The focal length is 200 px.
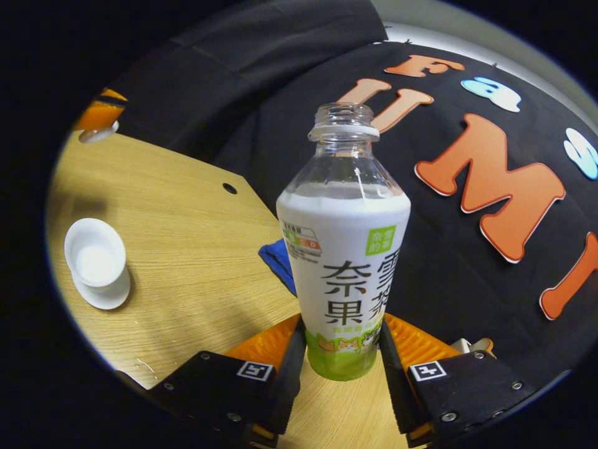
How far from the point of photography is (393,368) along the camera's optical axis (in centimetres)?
6.4

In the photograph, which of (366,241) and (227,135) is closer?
(366,241)

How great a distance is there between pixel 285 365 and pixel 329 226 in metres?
0.079

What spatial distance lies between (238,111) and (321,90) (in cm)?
35.1

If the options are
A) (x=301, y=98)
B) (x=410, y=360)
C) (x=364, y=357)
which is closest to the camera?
(x=410, y=360)

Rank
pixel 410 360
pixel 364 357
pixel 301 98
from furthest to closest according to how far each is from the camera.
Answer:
pixel 301 98 → pixel 364 357 → pixel 410 360

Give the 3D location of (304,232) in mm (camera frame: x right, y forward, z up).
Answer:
(2, 75, -3)

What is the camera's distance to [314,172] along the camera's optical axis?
0.261 ft

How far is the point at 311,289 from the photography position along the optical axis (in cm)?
8.7

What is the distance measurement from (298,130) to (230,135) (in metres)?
0.310

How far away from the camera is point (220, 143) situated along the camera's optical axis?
2.457ft

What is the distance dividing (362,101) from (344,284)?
0.633m

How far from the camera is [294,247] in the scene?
0.275 ft

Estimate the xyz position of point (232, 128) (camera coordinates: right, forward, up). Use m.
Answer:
(-0.298, 0.717, 0.445)

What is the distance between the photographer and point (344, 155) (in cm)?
7.8

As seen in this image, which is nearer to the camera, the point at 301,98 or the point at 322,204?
the point at 322,204

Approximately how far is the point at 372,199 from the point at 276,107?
76.6cm

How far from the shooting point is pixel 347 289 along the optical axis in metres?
0.079

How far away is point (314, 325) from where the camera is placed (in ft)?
0.324

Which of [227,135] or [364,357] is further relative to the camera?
[227,135]

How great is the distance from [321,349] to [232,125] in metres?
0.879

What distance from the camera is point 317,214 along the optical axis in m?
0.069

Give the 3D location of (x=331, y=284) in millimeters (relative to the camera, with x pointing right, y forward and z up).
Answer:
(13, 80, -29)
